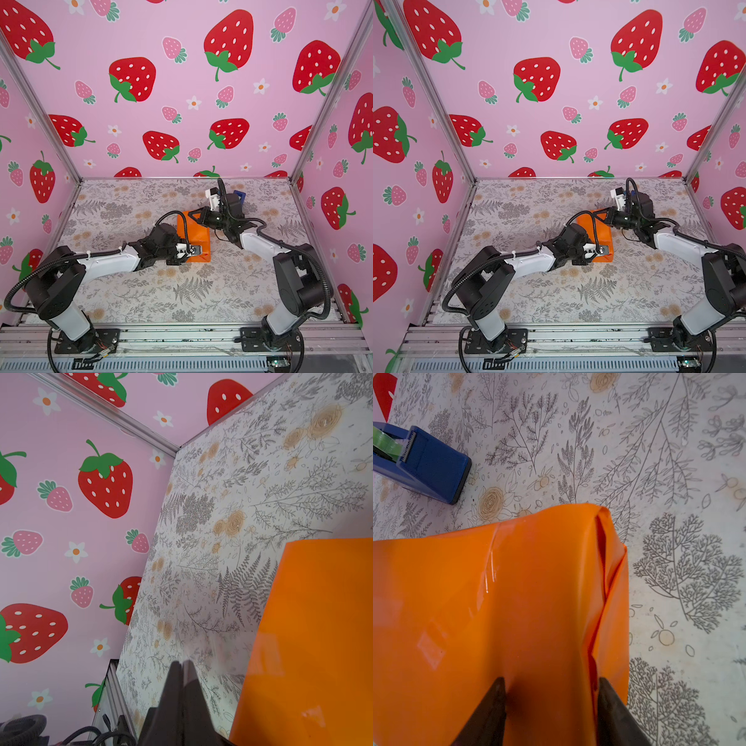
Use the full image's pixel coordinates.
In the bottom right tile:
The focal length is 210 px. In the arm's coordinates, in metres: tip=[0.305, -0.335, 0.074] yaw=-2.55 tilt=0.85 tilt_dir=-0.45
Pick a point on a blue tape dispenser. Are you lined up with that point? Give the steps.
Blue tape dispenser: pixel (425, 464)
Going straight down, the gripper lands at: (550, 689)
Offset right in the picture ≈ -0.169 m
Offset up in the picture ≈ 0.188 m
Picture right, in the arm's axes = (cos(yaw), sin(yaw)) = (cos(-2.55), sin(-2.55)) = (-0.830, -0.558)
Picture up, in the arm's axes = (-sin(yaw), cos(yaw)) = (0.558, -0.830)
Move = offset right · picture right + offset up · picture up = -0.169 · (-0.830, -0.558) + 0.188 · (0.558, -0.830) = (0.245, -0.062) m
Target = tip + move = (0.305, -0.335) + (0.245, -0.062) = (0.550, -0.397) m
Distance to move = √(0.245² + (-0.062)²) = 0.253 m
Lined up (within 0.02 m)? 0.253 ≥ 0.02, so no
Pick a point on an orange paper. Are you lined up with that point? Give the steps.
Orange paper: pixel (456, 615)
Going straight down, the gripper lands at: (550, 689)
Offset right in the picture ≈ -0.051 m
Offset up in the picture ≈ 0.032 m
Picture right, in the arm's axes = (cos(yaw), sin(yaw)) = (cos(-2.55), sin(-2.55)) = (-0.830, -0.558)
Picture up, in the arm's axes = (-sin(yaw), cos(yaw)) = (0.558, -0.830)
Move = offset right · picture right + offset up · picture up = -0.051 · (-0.830, -0.558) + 0.032 · (0.558, -0.830) = (0.060, 0.002) m
Target = tip + move = (0.305, -0.335) + (0.060, 0.002) = (0.365, -0.333) m
Distance to move = √(0.060² + 0.002²) = 0.060 m
Lined up (within 0.02 m)? 0.060 ≥ 0.02, so no
